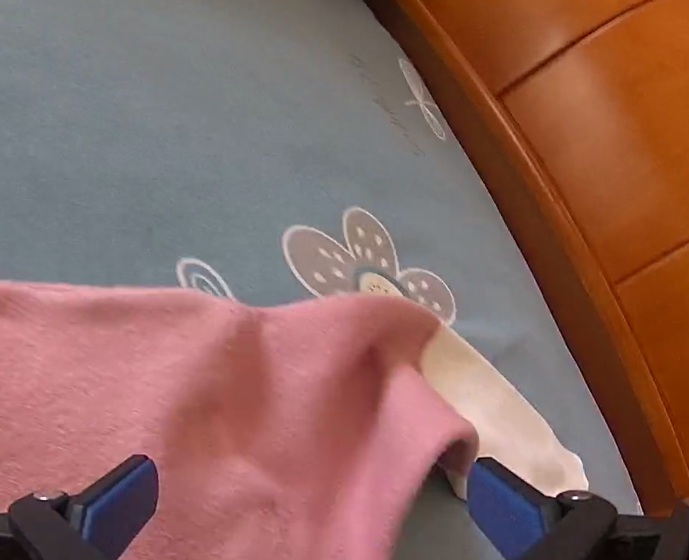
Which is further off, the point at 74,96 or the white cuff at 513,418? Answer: The white cuff at 513,418.
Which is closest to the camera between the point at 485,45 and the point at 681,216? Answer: The point at 681,216.
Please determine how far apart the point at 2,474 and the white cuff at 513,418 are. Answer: Approx. 33.6 cm.
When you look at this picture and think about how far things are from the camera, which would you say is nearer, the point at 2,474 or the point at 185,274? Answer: The point at 2,474.
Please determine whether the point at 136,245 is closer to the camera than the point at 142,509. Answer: No.
